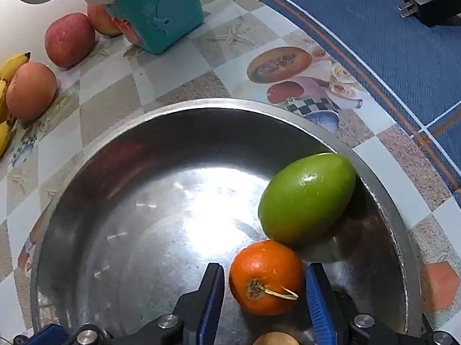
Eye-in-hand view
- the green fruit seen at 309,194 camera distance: 11.7 centimeters
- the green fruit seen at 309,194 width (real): 3.4 centimeters
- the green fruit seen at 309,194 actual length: 5.3 centimeters
